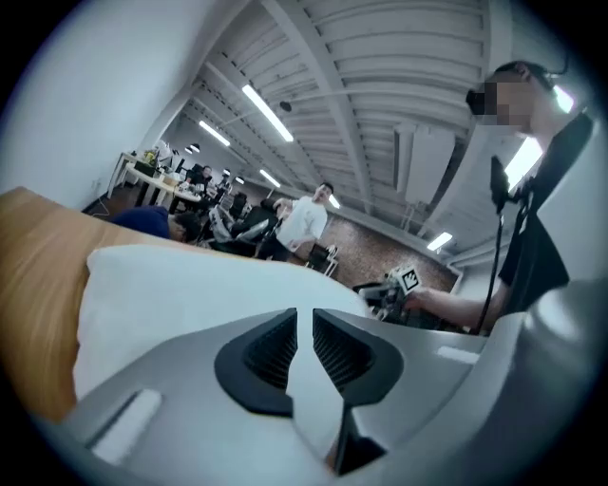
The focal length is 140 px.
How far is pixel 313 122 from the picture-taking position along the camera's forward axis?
2.41 meters

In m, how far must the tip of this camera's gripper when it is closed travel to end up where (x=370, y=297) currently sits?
0.37

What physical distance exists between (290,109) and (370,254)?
4577mm

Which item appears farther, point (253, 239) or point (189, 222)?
point (253, 239)

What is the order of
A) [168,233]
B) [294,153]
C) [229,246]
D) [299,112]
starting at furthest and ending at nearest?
[294,153]
[299,112]
[229,246]
[168,233]

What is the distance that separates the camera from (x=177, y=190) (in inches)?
46.82

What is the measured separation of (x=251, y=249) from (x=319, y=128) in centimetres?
271.4

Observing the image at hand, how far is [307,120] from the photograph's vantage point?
2.39m

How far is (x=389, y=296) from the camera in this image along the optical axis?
384 mm

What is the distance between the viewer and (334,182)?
4.59 metres

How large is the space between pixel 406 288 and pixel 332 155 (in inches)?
142.94

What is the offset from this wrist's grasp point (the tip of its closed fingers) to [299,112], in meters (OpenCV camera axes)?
(-0.064, -2.582, 2.152)

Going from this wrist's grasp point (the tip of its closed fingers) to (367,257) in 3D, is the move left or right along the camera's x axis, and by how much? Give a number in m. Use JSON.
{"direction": "right", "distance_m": 2.212}

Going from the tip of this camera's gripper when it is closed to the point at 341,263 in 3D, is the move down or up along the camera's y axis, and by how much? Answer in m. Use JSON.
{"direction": "down", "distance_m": 0.761}

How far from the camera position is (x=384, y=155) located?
7.328 feet

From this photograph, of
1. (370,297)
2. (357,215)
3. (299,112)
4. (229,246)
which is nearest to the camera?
(370,297)

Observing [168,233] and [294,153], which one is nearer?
[168,233]

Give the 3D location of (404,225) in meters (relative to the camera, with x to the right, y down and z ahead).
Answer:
(3.067, -0.465, 3.796)

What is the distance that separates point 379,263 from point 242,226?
442.4 centimetres

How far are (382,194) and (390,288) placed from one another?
3922 millimetres

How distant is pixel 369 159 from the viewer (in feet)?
8.59

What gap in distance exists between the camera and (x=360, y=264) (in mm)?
4711

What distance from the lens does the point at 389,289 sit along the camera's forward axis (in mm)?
390

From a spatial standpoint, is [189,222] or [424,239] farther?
[424,239]

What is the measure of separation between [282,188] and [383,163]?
13.515 ft

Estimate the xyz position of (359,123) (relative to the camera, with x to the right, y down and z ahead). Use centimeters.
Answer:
(93.6, -192.8, 188.0)

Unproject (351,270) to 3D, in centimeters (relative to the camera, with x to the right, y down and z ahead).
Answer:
(168.5, 102.2, 479.6)
